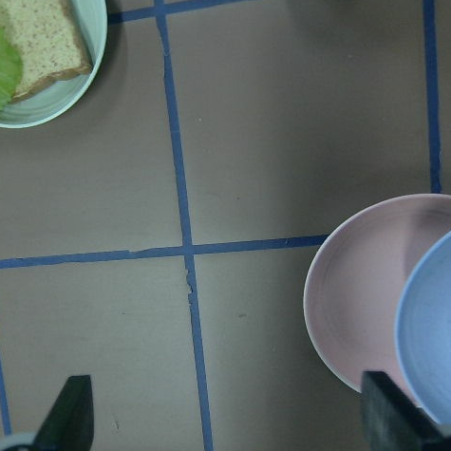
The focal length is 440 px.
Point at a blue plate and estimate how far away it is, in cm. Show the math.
Pixel: (443, 317)
Endpoints: (443, 236), (443, 423)
Span in pixels = 423 - 236 = 187 px
Real span ~ 15.8 cm
Distance = focal length * real span / span in pixels = 440 * 15.8 / 187 = 37.2 cm
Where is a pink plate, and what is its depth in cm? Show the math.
Pixel: (361, 268)
Endpoints: (341, 379), (416, 195)
Span in pixels = sqrt((416 - 341)**2 + (379 - 195)**2) = 199 px
Real span ~ 18.6 cm
Distance = focal length * real span / span in pixels = 440 * 18.6 / 199 = 41.1 cm
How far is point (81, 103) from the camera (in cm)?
46.0
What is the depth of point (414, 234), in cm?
41.3
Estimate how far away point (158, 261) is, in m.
0.469
